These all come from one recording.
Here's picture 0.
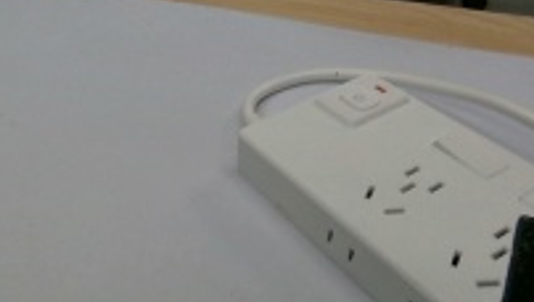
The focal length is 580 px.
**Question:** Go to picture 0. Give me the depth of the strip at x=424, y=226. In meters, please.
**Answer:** 0.229

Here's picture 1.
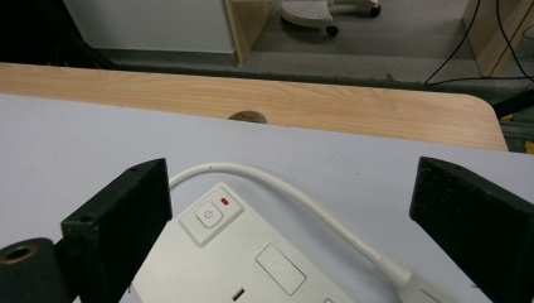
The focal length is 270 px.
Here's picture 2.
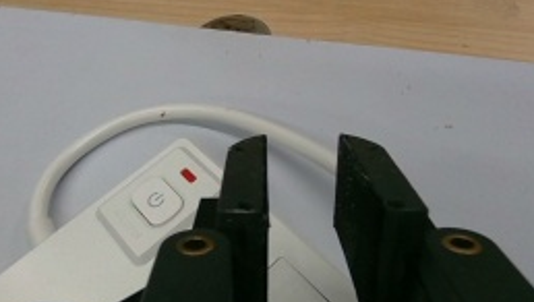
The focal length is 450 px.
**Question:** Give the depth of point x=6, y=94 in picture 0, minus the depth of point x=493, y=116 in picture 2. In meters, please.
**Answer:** 0.168

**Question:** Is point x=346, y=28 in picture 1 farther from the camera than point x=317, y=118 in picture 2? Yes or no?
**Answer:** Yes.

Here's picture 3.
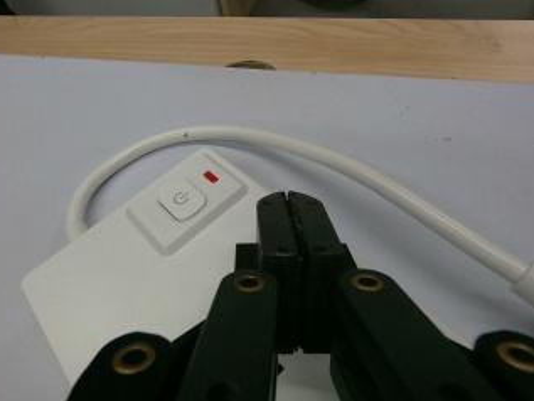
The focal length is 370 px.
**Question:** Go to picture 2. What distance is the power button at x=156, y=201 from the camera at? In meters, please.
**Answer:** 0.151

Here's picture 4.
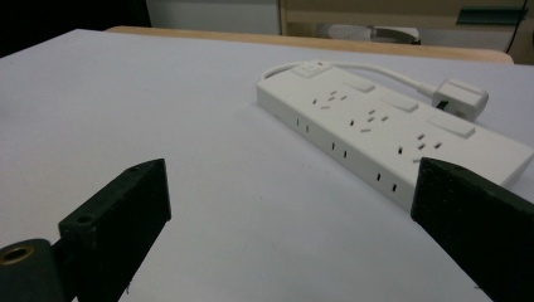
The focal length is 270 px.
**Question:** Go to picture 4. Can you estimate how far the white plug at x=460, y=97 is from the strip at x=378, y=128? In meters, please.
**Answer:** 0.079

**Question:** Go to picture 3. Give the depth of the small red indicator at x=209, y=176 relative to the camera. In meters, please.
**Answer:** 0.137

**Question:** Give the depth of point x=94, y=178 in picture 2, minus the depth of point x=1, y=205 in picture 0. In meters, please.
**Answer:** -0.082

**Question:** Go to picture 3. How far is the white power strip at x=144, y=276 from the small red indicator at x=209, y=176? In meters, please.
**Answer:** 0.043

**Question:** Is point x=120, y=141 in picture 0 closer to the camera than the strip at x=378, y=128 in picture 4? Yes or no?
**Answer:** No.

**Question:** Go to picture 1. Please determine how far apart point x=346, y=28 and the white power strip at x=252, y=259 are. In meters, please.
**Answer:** 1.771

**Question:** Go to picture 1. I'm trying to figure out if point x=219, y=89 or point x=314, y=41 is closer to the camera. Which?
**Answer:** point x=219, y=89

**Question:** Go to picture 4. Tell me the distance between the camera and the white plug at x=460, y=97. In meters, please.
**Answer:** 0.222

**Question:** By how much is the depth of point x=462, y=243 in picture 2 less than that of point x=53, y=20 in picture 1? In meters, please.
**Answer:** 1.095

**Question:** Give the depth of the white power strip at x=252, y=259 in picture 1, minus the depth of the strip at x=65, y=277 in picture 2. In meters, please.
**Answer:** 0.022

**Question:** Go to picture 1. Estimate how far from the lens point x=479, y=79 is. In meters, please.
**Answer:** 1.224

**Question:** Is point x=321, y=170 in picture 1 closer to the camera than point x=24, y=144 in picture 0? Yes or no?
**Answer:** Yes.

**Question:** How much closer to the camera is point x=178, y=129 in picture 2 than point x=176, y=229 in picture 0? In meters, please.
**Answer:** 0.058

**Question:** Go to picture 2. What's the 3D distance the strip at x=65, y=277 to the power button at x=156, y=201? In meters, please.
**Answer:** 0.036

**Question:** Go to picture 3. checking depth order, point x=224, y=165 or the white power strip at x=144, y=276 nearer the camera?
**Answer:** white power strip at x=144, y=276

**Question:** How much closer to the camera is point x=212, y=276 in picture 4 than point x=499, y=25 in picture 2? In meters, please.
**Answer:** 0.089

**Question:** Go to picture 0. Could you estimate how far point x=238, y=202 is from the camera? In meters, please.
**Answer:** 0.275

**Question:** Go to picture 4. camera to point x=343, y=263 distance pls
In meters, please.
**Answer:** 0.158

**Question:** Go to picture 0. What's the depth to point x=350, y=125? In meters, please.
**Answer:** 0.280

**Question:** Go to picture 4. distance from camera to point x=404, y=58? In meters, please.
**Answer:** 0.349

